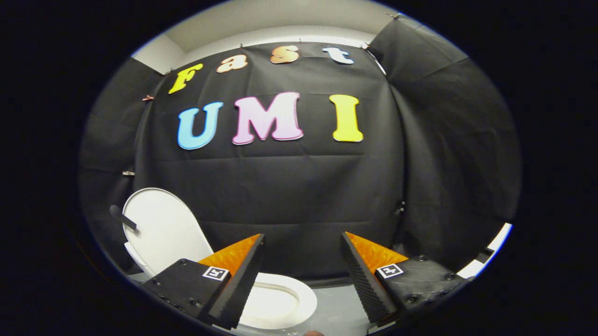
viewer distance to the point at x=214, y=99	0.660 m
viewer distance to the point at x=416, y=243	0.562 m
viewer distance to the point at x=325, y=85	0.667 m
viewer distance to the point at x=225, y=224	0.629 m
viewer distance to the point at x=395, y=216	0.669 m
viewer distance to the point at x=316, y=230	0.636 m
